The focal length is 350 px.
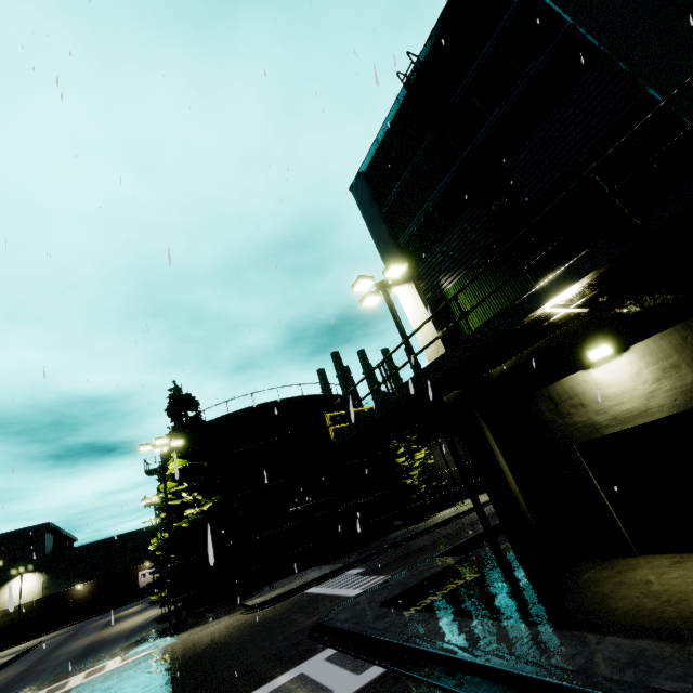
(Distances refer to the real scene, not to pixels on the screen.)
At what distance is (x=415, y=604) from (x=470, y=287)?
8.92 m

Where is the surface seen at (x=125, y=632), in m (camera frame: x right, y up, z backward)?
(-16.24, -21.00, -25.41)

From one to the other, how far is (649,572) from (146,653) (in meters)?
20.3

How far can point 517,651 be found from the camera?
5.45 meters

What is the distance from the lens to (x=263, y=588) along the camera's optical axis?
840 inches

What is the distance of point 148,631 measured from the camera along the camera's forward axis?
21.3m

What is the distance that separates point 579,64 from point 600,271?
597cm

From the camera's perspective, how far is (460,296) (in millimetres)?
10844

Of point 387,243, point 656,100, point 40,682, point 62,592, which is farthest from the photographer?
point 62,592

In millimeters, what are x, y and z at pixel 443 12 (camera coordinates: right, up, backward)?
(2950, 10168, -10547)

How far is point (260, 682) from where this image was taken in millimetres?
8375

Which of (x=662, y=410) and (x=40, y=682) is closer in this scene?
(x=662, y=410)

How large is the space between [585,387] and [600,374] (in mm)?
446

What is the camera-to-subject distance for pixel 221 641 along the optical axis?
44.2 feet

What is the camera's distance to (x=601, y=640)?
4.99 m

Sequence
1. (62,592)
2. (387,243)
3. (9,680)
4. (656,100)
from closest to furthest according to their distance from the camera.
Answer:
1. (656,100)
2. (387,243)
3. (9,680)
4. (62,592)

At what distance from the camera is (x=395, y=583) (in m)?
11.9

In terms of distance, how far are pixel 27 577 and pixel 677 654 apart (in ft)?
264

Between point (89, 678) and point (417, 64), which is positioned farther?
point (89, 678)

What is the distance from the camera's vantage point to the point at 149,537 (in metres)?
63.3

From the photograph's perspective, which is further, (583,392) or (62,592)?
(62,592)

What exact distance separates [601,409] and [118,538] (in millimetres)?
76806

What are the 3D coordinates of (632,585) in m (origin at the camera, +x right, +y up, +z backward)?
(5.15, -4.29, -6.23)
